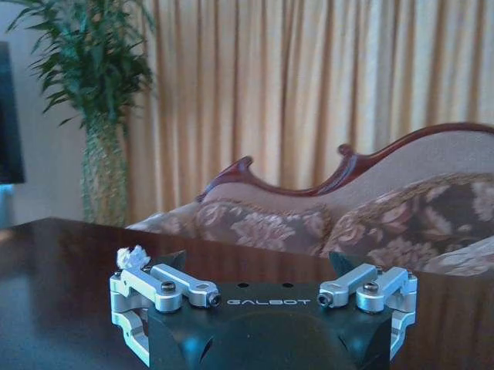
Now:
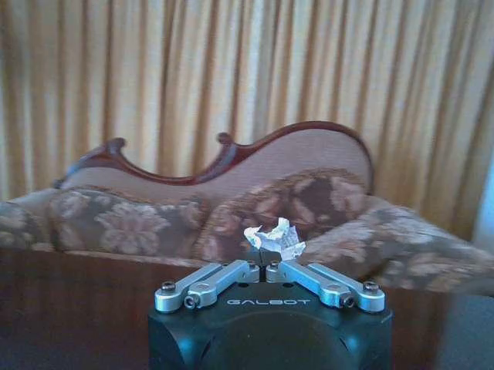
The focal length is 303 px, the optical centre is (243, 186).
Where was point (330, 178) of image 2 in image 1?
[471, 184]
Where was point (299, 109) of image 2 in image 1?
[428, 112]
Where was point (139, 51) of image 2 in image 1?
[260, 78]
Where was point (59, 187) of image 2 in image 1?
[201, 201]
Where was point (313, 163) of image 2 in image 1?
[448, 168]
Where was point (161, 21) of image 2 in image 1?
[279, 48]
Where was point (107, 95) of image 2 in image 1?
[235, 121]
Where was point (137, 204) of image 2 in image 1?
[265, 215]
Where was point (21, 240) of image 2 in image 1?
hidden
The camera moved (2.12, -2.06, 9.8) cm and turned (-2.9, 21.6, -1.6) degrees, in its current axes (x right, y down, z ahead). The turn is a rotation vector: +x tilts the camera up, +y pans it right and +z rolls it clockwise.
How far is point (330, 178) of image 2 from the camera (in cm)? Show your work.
Match in image 1: (471, 184)
Lens distortion: small
Without the rotation = (471, 184) rotated by (2.9, -21.6, 1.6) degrees = (327, 174)
Disparity in y = 174 - 178 = -4 px, too small to triangulate
Depth by eye: about 134.5 cm
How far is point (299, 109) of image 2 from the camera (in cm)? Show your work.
Match in image 1: (428, 112)
Lens distortion: small
Without the rotation = (428, 112) rotated by (2.9, -21.6, 1.6) degrees = (298, 110)
Disparity in x = 298 - 299 = -1 px, too small to triangulate
Depth by eye: about 207.9 cm
